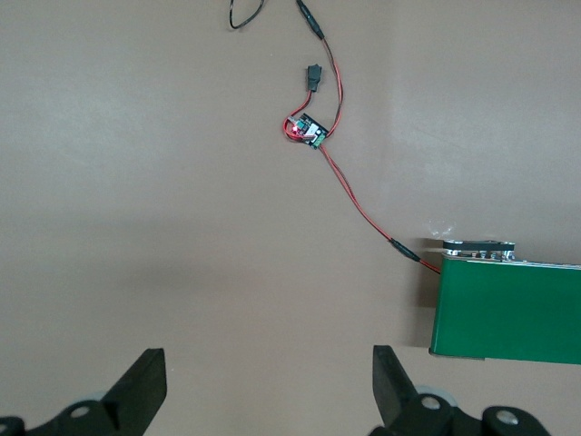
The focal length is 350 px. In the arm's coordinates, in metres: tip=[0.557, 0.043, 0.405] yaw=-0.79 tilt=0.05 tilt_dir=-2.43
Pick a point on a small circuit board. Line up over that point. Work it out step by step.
Small circuit board: pixel (307, 127)
Where the gripper would land: (288, 224)
Gap right in the image ≈ 0.033 m
Gap up in the image ≈ 0.152 m
Image right, in the arm's axes = (cos(yaw), sin(yaw)) = (cos(-0.79), sin(-0.79)) = (0.704, -0.710)
Image up, in the arm's axes = (-sin(yaw), cos(yaw)) = (0.710, 0.704)
Move = gap right × image right + gap up × image up = 0.033 × (0.704, -0.710) + 0.152 × (0.710, 0.704) = (0.131, 0.084) m
Goal = tip + move = (0.557, 0.043) + (0.131, 0.084) = (0.688, 0.127) m
Distance to move = √(0.131² + 0.084²) = 0.156 m
Lined up before the move (within 0.02 m)? 0.156 ≥ 0.02, so no
